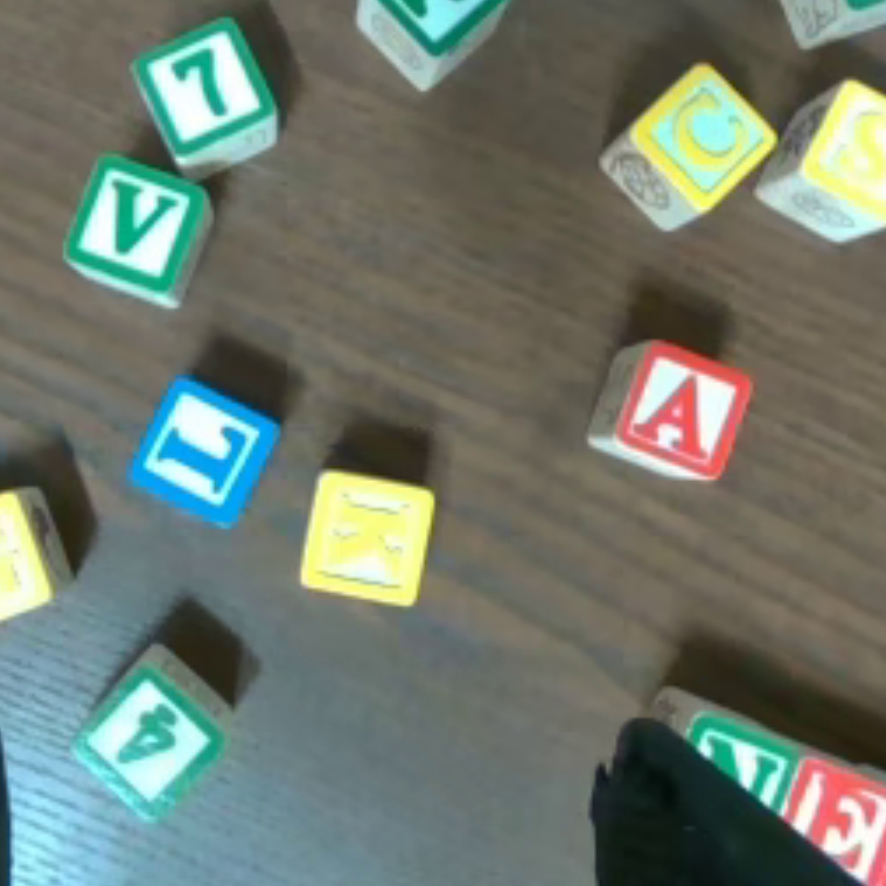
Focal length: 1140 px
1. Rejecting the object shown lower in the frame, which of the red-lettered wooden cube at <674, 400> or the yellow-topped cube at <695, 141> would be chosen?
the yellow-topped cube
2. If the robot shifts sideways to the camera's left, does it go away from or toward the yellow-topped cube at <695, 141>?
away from
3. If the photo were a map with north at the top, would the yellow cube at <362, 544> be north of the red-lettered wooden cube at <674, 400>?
no
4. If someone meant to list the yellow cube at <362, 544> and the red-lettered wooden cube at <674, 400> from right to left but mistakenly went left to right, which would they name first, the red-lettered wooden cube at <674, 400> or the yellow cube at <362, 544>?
the yellow cube
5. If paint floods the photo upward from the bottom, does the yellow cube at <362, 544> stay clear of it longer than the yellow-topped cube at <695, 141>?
no
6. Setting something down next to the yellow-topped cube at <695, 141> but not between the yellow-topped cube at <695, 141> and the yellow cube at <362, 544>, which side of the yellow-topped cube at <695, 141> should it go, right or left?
right
